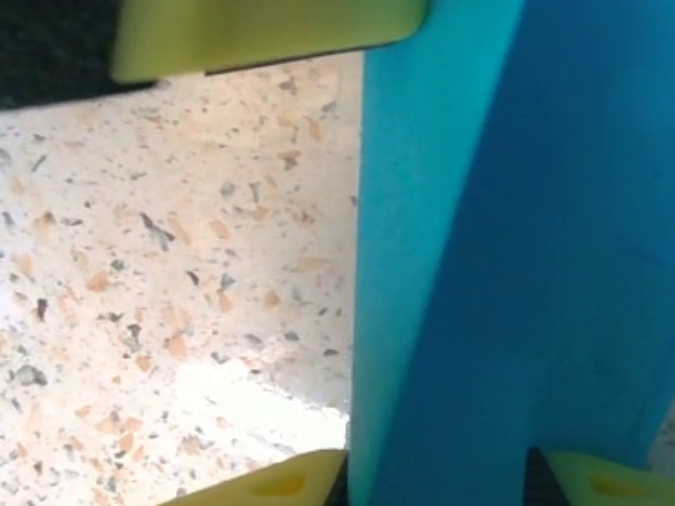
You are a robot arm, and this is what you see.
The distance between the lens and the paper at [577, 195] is 0.079 m.
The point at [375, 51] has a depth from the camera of 0.083 m.
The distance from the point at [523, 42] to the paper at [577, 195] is 0.019 m.
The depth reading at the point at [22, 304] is 0.125 m.
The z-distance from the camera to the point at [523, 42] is 0.075 m.
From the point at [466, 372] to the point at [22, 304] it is 0.078 m.
